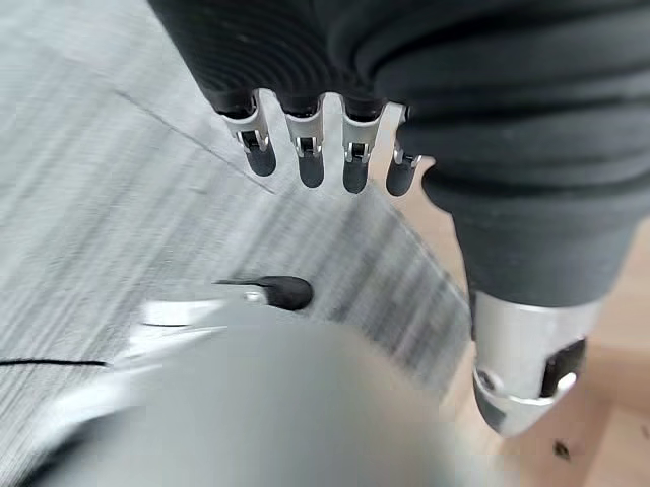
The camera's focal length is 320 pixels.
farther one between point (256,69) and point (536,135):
point (256,69)
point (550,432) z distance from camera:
63.8cm
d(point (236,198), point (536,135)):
59.9cm
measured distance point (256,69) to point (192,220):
55.7cm
